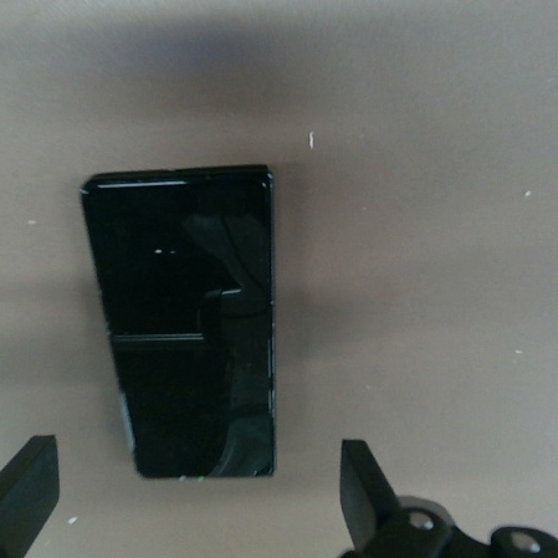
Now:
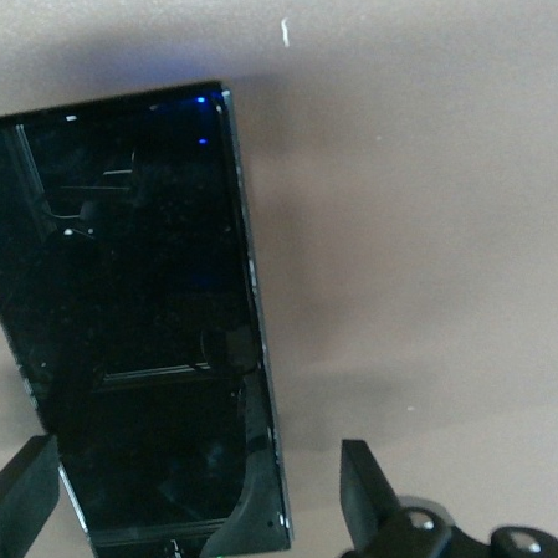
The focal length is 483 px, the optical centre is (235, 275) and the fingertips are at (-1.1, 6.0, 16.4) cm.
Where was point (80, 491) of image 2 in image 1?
[134, 420]
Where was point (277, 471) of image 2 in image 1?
[271, 425]
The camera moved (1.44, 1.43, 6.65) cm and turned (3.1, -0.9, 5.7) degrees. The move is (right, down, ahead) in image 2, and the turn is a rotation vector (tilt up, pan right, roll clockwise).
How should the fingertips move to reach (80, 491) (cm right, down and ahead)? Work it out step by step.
Match in image 1: (134, 420)
Lens distortion: small
Without the rotation = (134, 420) rotated by (-3.1, 0.9, -5.7) degrees = (157, 458)
Parallax in x = 157 - 80 = 77 px
Pixels from centre = 157 - 235 = -78 px
Depth = (focal length * move right - pixels from centre * move ahead) / parallax = (483 * 1.44 - (-78) * 6.65) / 77 = (695.52 - (-518.7)) / 77 = 1214.22 / 77 = 15.8 cm
Right of the camera = (x - centre x) * depth / focal length = (80 - 235) * 15.8 / 483 = -5.1 cm
Down from the camera = (y - centre y) * depth / focal length = (491 - 275) * 15.8 / 483 = 7.1 cm
Offset = (right, down, depth) - fingertips = (-5.1, 7.1, 15.8) - (-1.1, 6.0, 16.4) = (-4.0, 1.1, -0.6) cm
Would closing now pinch that exact spot? maybe
